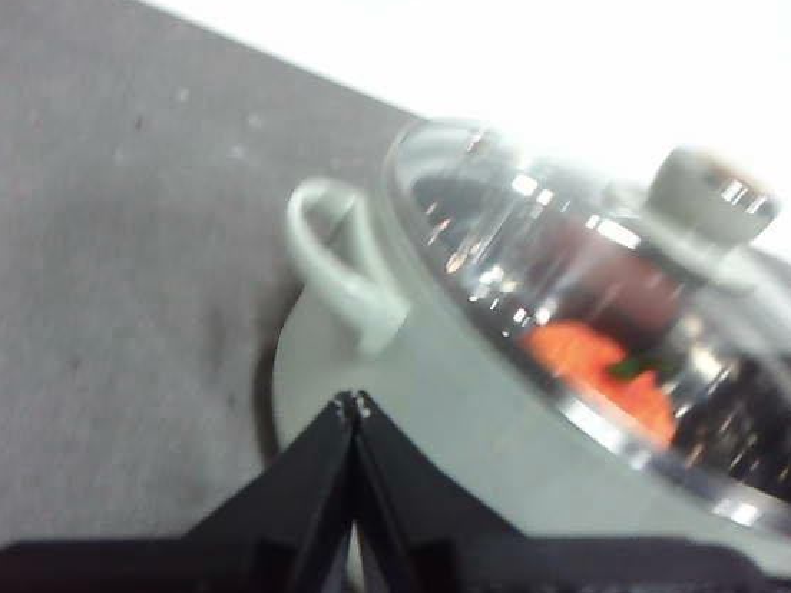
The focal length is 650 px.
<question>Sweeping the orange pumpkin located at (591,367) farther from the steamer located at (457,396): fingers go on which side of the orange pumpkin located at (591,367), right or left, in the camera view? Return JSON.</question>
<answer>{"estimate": "left"}</answer>
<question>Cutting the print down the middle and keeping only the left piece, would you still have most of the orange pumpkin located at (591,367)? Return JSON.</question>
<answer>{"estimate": "no"}</answer>
